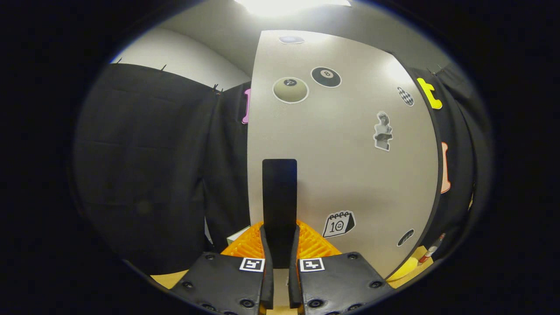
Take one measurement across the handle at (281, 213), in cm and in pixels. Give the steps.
Physical span ~ 3.3 cm
Edges: (263, 213), (296, 213)
Span in pixels = 296 - 263 = 33 px
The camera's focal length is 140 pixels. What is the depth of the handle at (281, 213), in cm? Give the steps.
Distance from the camera = focal length * physical span / span in pixels = 140 * 3.3 / 33 = 14.0 cm
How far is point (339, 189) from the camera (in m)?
0.176
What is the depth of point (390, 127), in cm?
17.6
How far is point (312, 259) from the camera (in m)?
0.072
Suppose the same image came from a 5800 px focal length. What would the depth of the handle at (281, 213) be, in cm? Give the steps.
Distance from the camera = focal length * physical span / span in pixels = 5800 * 3.3 / 33 = 580.0 cm
